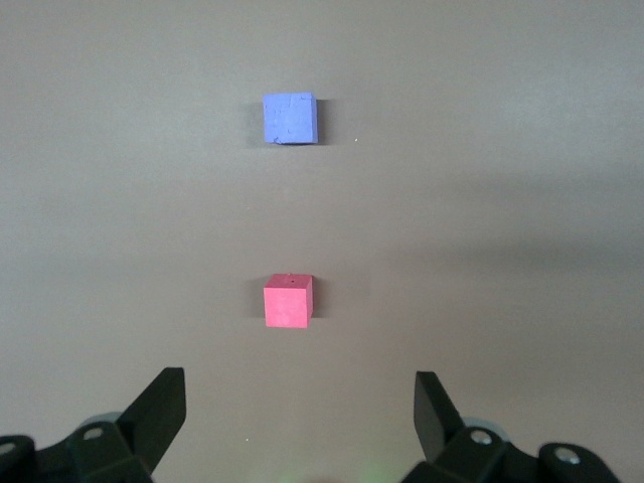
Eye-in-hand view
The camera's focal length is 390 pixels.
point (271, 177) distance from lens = 0.558 m
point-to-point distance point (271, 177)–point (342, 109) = 0.137 m
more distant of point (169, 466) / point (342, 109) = point (169, 466)
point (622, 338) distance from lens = 0.568 m
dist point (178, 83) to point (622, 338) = 0.736 m
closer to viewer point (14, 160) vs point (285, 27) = point (285, 27)
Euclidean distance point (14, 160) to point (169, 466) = 0.573 m
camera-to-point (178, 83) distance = 0.538 m
